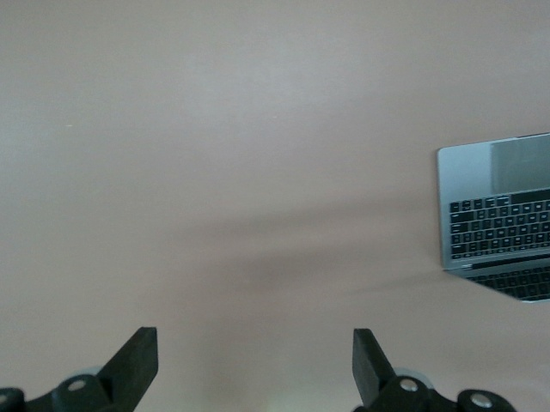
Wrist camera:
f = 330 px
How far does the camera sit from point (340, 397), in mm? Answer in JSON.
=> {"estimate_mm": 626}
What's the straight distance from point (317, 166) over to point (180, 358), in mm? Answer in JSON.
=> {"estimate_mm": 429}
Tell me the distance from the camera to point (229, 17). Give it in mm. Answer in JSON.
=> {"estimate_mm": 496}
